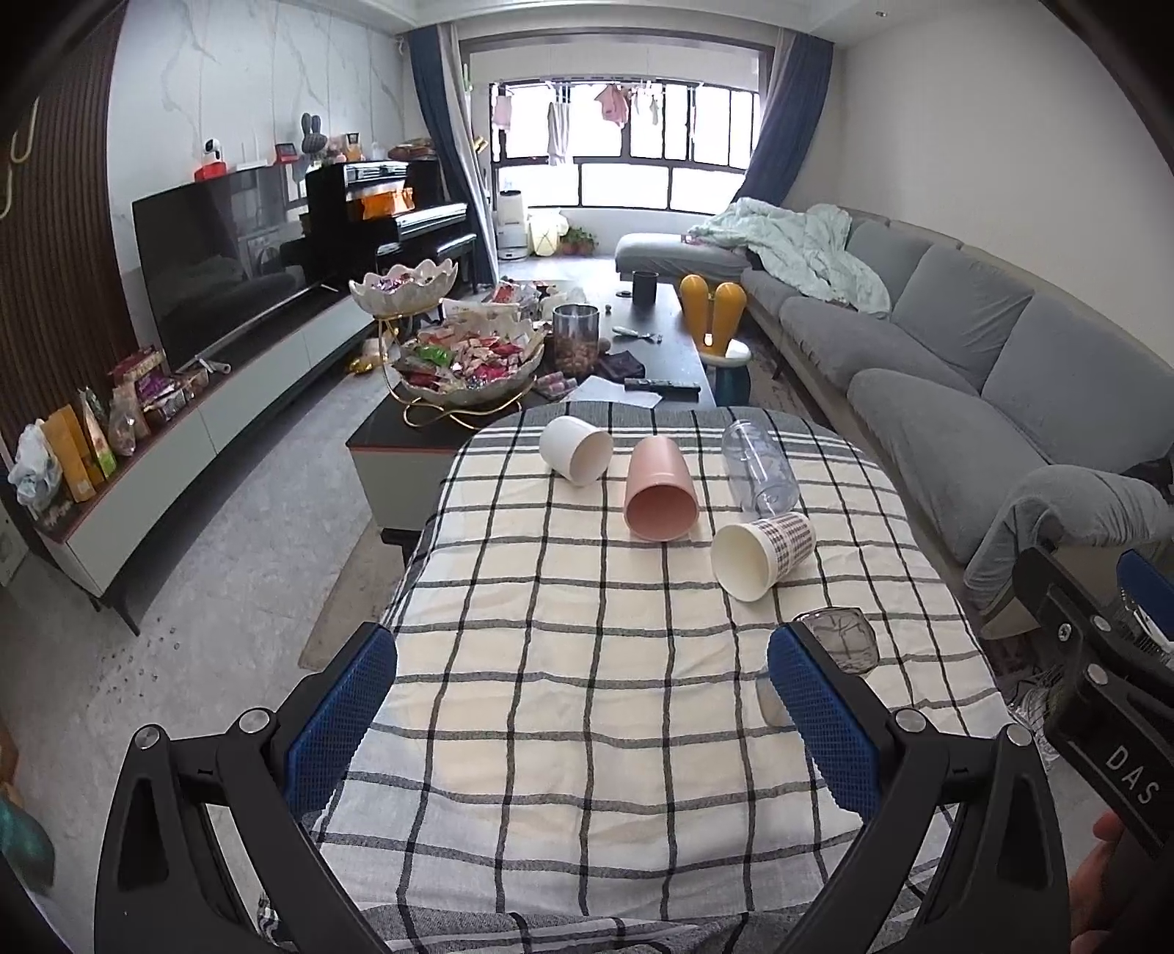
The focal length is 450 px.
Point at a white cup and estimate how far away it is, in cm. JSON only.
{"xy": [572, 445], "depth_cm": 48.9}
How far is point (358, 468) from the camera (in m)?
0.80
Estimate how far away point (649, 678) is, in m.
0.34
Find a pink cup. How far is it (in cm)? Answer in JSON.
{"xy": [658, 492], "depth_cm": 46.1}
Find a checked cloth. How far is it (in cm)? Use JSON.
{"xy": [569, 770], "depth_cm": 28.3}
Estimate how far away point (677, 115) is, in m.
3.26
